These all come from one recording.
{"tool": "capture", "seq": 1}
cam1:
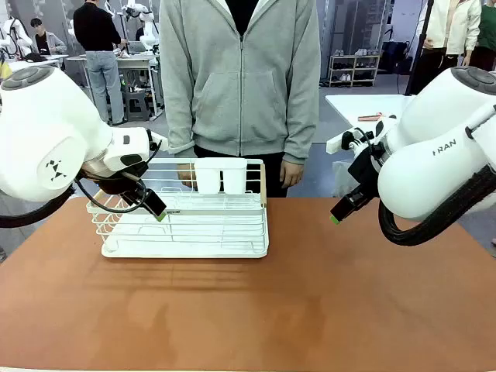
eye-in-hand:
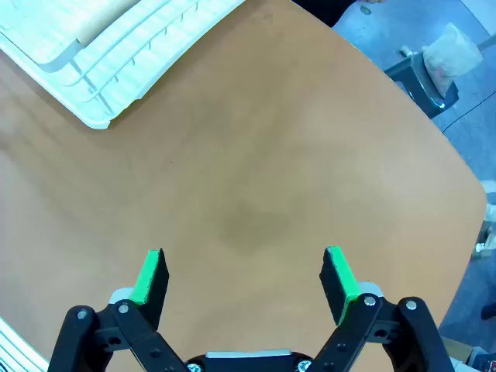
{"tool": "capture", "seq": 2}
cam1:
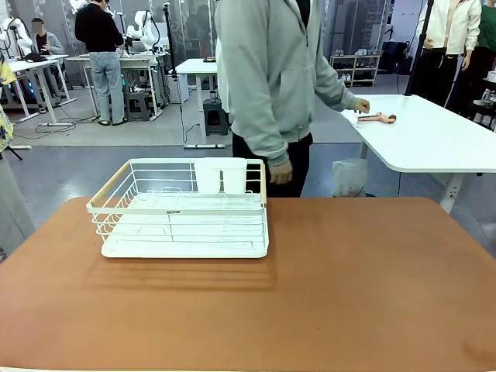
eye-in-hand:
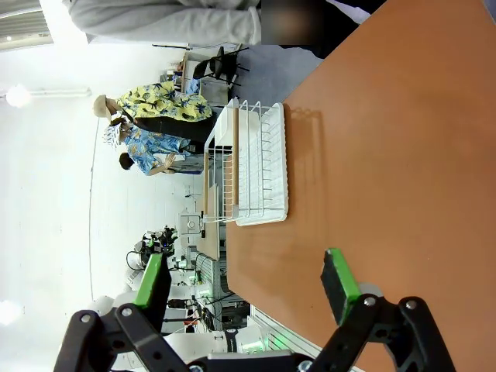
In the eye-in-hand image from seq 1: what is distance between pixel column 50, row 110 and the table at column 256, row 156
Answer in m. Around 0.264 m, point to point.
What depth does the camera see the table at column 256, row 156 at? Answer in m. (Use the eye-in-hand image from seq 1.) Roughly 0.316 m from the viewpoint.
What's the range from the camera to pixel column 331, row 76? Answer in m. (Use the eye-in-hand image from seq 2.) That's 0.526 m.
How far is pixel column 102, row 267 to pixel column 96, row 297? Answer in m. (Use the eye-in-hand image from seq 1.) The distance is about 0.037 m.
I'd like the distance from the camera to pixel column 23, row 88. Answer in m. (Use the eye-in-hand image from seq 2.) 3.530 m from the camera.
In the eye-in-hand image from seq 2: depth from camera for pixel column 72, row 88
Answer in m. Looks like 3.995 m.
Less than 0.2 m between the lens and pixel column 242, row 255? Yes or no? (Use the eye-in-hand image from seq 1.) No.
